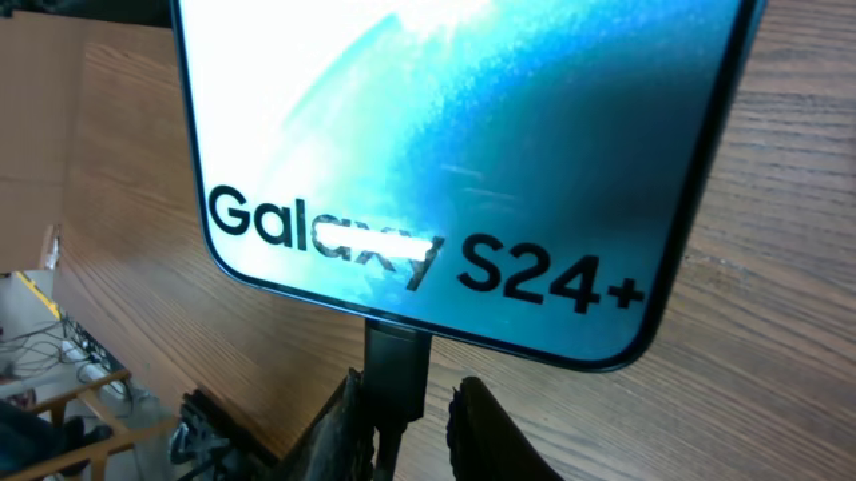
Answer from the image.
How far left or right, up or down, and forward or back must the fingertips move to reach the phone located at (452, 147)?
0.4 cm to the right, then 5.7 cm up, then 1.0 cm back
